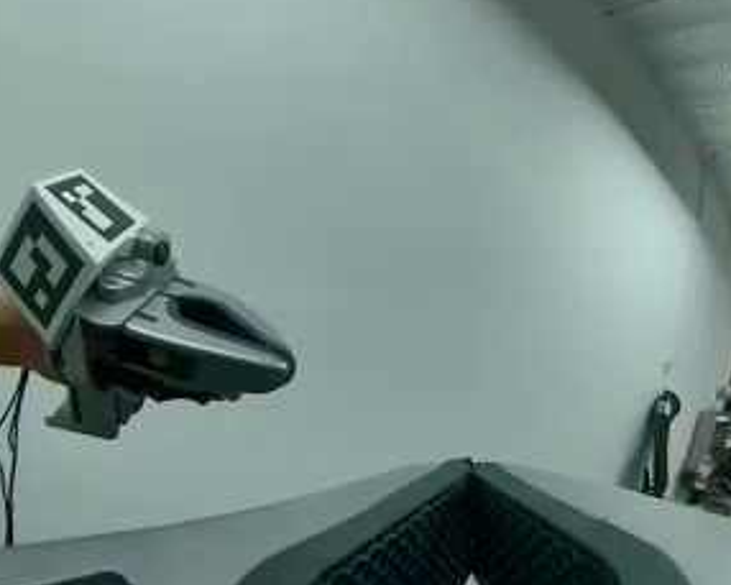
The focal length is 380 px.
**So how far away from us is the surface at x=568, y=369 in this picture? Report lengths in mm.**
1260 millimeters

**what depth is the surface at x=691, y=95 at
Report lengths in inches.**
50.2 inches

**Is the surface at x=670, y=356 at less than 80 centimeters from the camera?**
No

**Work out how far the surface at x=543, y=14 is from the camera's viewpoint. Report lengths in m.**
0.973 meters

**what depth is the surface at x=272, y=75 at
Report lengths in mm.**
720 millimeters

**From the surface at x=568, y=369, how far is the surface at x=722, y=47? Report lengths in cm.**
148.7 centimeters

